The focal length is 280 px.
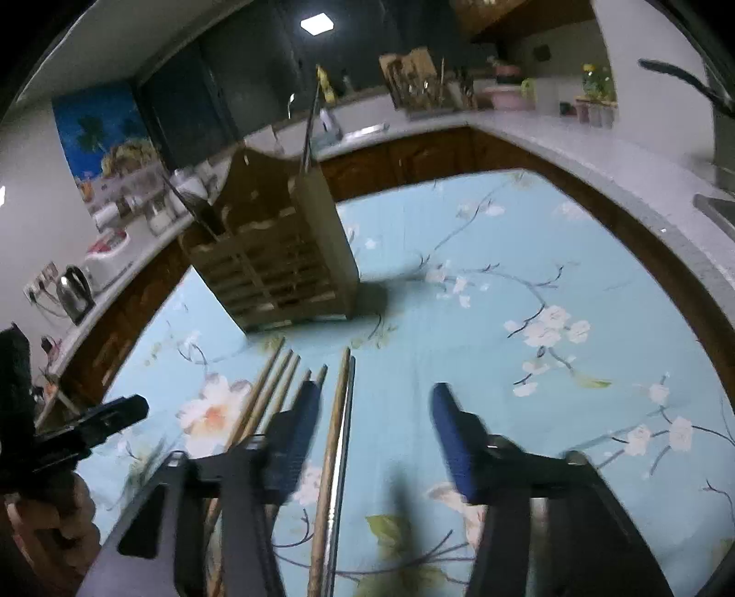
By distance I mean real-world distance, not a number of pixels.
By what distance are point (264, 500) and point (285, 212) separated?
19.7 centimetres

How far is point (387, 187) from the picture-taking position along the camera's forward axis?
3.851 feet

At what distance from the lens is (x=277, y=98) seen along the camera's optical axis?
55.46 inches

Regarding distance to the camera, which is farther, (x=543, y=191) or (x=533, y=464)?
(x=543, y=191)

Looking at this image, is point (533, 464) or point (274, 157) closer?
point (533, 464)

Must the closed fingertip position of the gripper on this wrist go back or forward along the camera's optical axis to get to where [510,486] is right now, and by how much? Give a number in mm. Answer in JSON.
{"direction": "back", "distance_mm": 72}

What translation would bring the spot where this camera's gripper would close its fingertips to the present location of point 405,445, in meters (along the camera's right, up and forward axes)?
(0.019, -0.045, 0.034)

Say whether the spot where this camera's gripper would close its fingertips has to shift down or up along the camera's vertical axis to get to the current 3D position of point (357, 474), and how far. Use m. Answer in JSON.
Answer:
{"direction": "down", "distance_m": 0.064}

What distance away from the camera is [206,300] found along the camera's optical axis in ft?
1.379

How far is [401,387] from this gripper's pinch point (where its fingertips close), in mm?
73

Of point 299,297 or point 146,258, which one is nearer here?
point 299,297

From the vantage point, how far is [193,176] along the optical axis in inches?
56.99

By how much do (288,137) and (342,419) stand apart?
1.847m

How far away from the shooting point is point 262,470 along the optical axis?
6.8 centimetres

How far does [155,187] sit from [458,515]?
2.544 metres

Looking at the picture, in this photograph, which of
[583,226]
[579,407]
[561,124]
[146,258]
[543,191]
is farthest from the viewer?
[146,258]

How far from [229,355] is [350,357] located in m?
0.152

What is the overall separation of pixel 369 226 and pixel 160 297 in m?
1.150

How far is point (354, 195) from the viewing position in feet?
3.973

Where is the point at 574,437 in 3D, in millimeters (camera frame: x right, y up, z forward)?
(120, -74, 126)

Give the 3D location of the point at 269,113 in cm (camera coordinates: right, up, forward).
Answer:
(-71.6, 138.1, 148.0)

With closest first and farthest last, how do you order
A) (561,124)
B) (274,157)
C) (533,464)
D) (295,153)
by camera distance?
(533,464)
(274,157)
(561,124)
(295,153)

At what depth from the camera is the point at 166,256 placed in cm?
107.2

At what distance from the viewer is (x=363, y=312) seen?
0.271 metres

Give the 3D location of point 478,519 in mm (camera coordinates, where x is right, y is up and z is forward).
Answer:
(57, -110, 115)

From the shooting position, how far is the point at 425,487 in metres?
0.139

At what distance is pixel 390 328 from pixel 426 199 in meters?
0.290
